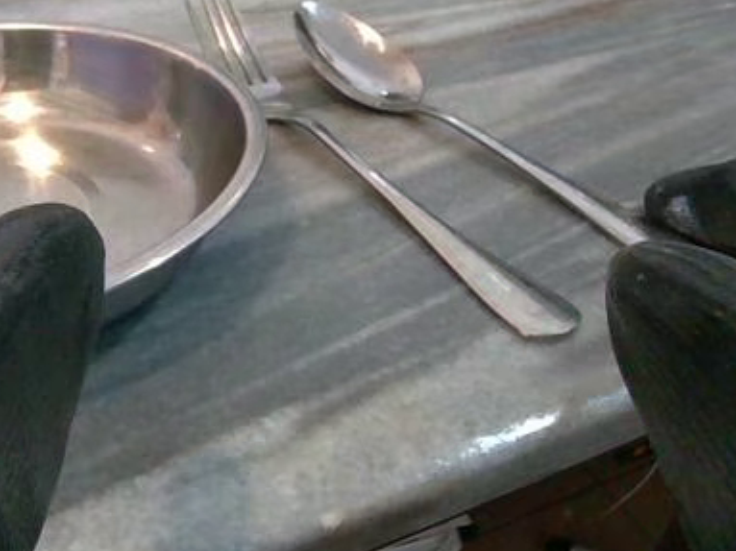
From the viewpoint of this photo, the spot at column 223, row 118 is 8.9 in away.
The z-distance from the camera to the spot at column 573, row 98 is 12.5 in.
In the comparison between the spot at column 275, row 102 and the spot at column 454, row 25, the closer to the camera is the spot at column 275, row 102.
